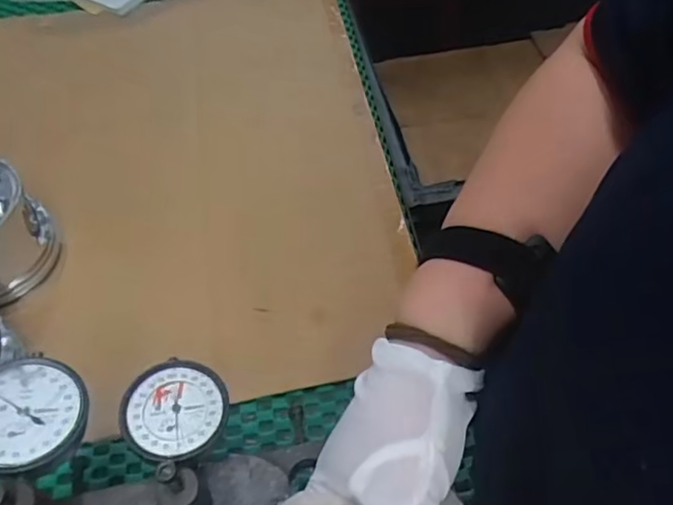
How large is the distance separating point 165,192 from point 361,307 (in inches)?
11.20

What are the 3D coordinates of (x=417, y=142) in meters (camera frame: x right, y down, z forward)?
(0.199, -0.270, 1.435)

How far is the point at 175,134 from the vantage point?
2.393 feet

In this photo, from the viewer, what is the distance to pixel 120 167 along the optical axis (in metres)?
0.70

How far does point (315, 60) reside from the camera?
758 millimetres

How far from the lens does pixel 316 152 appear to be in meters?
0.65

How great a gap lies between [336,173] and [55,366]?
38.9cm

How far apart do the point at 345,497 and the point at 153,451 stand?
10.5 centimetres

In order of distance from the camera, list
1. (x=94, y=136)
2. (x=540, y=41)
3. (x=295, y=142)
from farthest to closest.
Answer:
(x=540, y=41), (x=94, y=136), (x=295, y=142)

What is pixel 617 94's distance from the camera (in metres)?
0.30

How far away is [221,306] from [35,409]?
0.913ft

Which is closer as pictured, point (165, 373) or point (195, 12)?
point (165, 373)

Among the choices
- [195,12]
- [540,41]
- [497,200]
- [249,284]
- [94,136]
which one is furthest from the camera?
[540,41]

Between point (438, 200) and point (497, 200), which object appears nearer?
point (497, 200)

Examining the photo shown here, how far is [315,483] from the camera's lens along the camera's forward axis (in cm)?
28.7

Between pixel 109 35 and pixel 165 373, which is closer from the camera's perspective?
pixel 165 373

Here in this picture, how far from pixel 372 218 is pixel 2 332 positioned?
34.2 cm

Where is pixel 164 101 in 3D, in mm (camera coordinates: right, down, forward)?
(-216, -191, 753)

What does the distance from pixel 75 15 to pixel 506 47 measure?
1.30m

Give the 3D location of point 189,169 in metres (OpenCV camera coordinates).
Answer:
(-0.170, -0.097, 0.692)

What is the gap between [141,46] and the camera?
2.570ft

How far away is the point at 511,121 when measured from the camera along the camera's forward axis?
0.34 metres

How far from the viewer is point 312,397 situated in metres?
0.51
